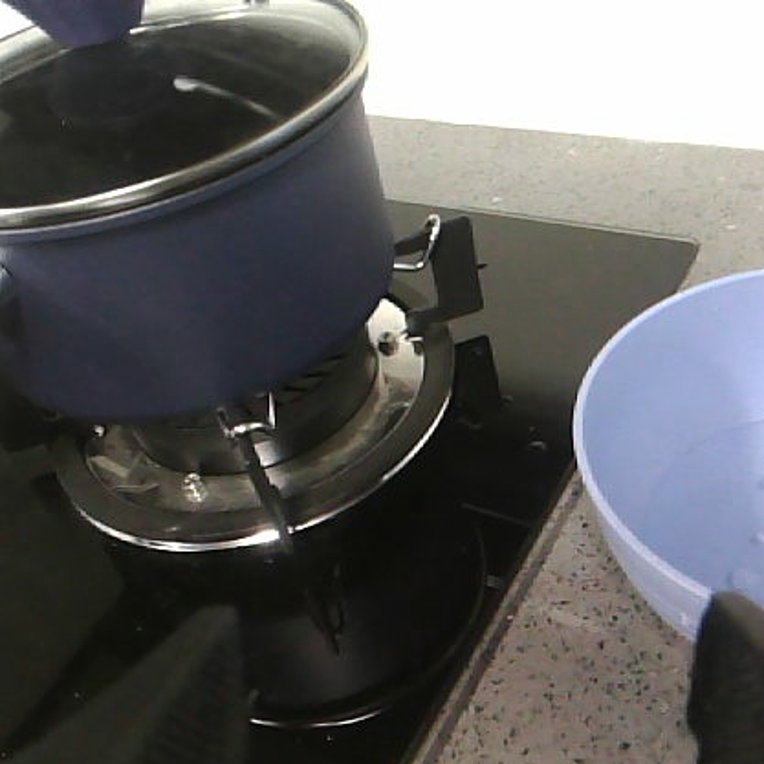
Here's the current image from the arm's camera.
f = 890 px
How far left or right should I steer the arm to line up with the pot at pixel (149,215) (mm)? Use signs: + is right.
-89
Report the distance the pot at pixel (149,215) lies ahead of the fingertips along the gripper's heading. Give it in mm.
158
How much up or down, in gripper terms, separates the jaws' aim from the pot at pixel (149,215) (mm)? Count up as positive.
36
